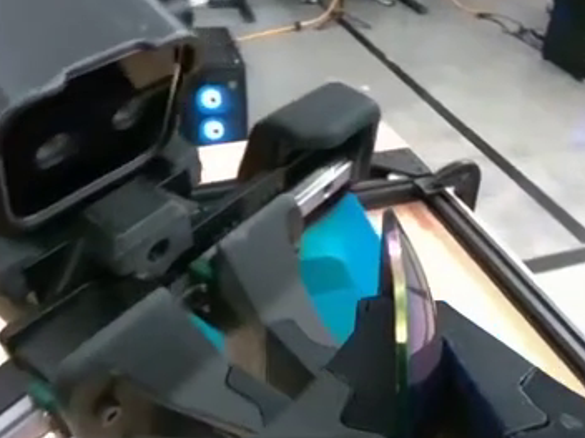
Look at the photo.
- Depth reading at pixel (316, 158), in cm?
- 18.8 centimetres
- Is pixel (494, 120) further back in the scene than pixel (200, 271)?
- Yes
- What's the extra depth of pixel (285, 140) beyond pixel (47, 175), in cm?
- 4.7 centimetres
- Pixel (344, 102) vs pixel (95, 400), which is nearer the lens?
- Pixel (95, 400)
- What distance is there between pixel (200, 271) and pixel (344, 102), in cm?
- 7.3 centimetres
